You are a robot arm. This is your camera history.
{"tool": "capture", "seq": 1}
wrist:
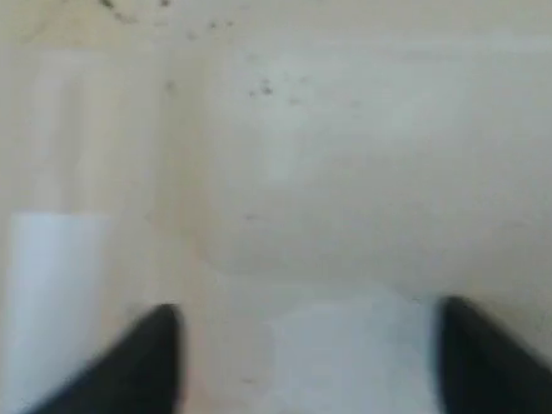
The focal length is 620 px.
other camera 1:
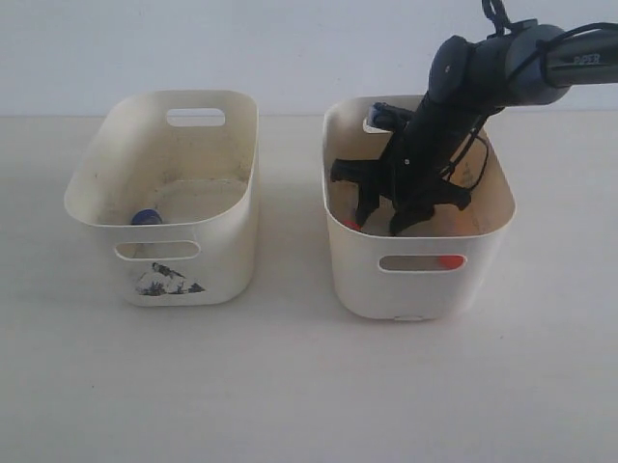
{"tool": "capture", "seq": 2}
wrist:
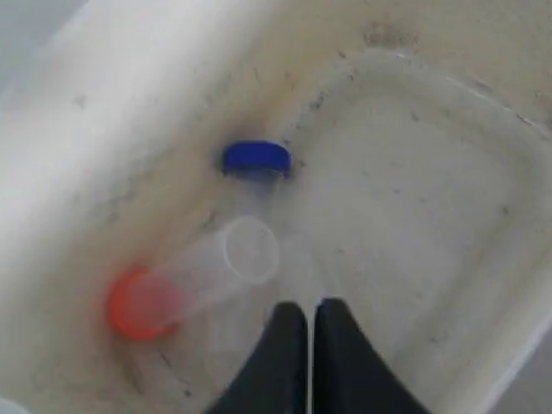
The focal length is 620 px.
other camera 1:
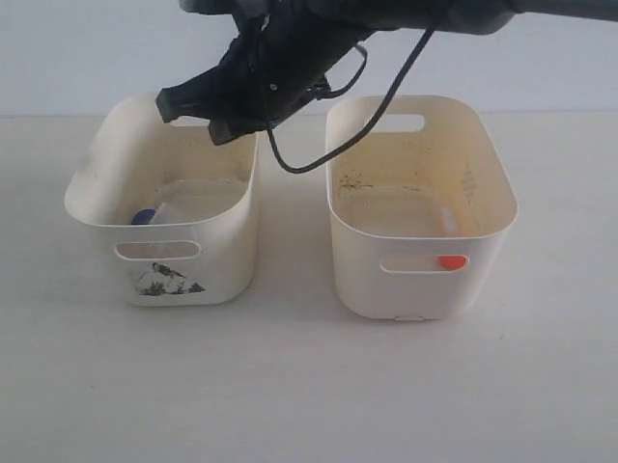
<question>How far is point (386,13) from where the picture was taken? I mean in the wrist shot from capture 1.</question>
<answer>11.0 centimetres</answer>
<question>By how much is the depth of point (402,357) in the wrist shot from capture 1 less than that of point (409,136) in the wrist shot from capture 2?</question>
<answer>18.5 centimetres</answer>
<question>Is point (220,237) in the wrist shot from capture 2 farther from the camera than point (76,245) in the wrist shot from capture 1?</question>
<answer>yep</answer>
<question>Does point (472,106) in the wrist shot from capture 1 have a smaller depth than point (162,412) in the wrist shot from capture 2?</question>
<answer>yep</answer>
